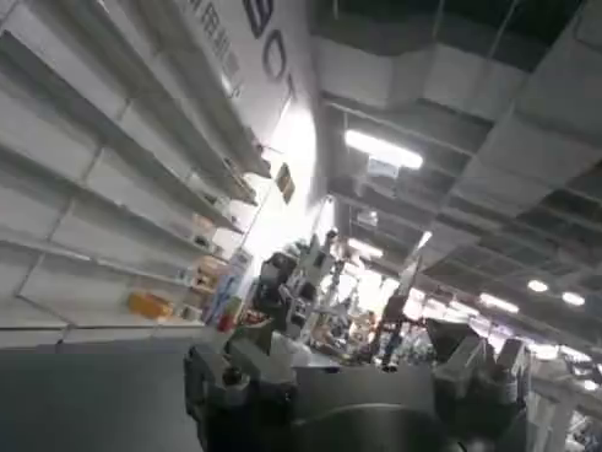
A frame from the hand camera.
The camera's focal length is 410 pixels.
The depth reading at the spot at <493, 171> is 545 cm.
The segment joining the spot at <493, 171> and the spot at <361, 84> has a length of 219 cm.
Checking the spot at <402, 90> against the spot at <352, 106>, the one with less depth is the spot at <402, 90>.
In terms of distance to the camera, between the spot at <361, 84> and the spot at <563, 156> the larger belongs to the spot at <361, 84>.
